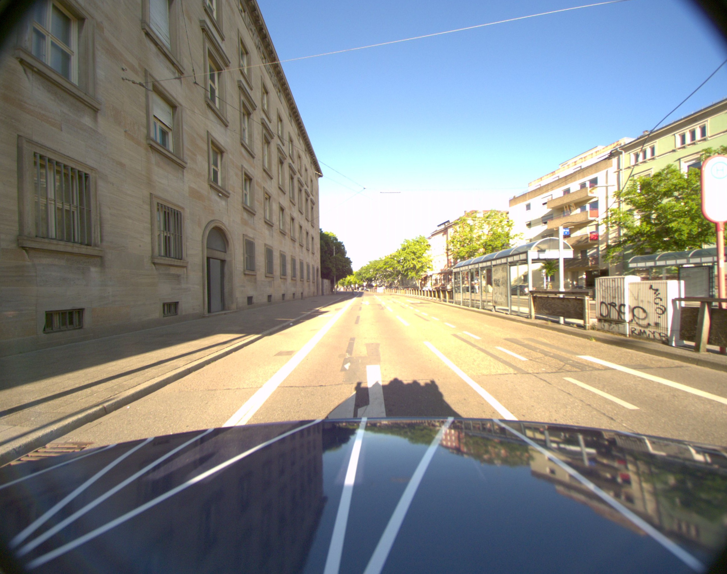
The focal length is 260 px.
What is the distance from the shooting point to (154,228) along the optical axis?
902 centimetres

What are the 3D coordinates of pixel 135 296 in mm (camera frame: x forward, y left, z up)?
(8250, 7414, -203)

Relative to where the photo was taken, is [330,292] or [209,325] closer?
[209,325]

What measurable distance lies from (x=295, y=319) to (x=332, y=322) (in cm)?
221

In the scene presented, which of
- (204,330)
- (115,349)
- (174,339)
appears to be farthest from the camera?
(204,330)

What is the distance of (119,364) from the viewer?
5433 mm

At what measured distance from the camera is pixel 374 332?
920 centimetres

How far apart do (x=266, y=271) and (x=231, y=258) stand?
15.7ft

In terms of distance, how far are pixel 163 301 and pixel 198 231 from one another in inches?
144

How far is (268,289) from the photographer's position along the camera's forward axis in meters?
19.4

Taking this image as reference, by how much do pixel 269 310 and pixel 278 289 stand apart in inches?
192

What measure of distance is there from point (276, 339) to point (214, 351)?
2.19m

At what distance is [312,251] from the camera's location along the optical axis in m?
35.0

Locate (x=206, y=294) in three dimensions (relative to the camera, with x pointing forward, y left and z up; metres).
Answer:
(11.90, 7.39, -0.24)

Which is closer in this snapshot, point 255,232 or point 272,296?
point 255,232

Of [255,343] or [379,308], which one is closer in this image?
[255,343]

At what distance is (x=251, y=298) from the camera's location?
1665cm

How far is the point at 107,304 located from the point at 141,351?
91.6 inches

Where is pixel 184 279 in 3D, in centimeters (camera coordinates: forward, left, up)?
(1049, 739, 41)

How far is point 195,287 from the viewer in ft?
36.6

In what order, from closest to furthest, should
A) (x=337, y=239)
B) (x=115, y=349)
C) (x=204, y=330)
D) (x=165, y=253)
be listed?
1. (x=115, y=349)
2. (x=204, y=330)
3. (x=165, y=253)
4. (x=337, y=239)

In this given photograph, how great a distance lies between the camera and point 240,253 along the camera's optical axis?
15191mm

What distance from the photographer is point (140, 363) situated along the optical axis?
18.1ft
